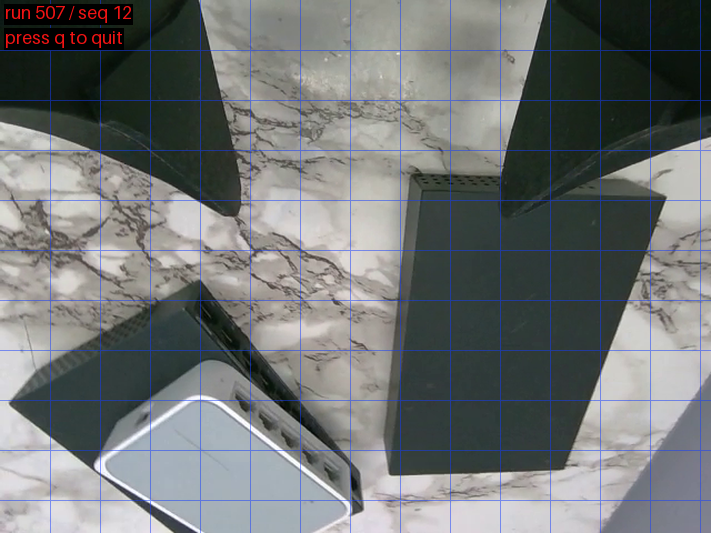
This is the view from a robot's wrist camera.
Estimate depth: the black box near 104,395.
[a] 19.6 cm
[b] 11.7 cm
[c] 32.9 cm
a
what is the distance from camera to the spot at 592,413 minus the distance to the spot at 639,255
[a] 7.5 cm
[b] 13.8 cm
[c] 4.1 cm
a
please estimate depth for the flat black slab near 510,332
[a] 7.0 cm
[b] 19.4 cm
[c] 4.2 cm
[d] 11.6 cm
b
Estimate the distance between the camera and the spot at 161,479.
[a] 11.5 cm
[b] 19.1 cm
b
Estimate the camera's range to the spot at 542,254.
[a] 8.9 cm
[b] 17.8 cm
b
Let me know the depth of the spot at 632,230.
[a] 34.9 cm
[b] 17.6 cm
b
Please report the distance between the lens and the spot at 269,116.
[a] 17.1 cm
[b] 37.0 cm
a
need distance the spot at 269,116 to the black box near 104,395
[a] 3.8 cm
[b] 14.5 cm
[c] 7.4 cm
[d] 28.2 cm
b
